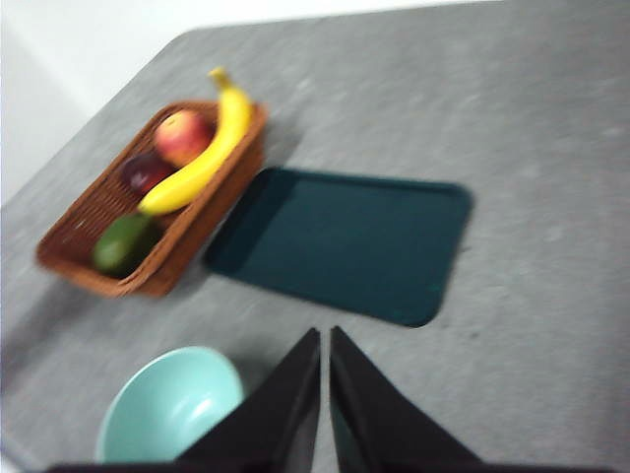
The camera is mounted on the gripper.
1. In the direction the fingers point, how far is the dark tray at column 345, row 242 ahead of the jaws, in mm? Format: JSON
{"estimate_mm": 314}
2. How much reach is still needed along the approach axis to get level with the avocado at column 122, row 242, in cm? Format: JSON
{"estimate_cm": 34.1}
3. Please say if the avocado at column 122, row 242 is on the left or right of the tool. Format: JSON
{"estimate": "left"}
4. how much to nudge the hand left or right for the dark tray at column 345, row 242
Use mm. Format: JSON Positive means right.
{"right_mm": 22}
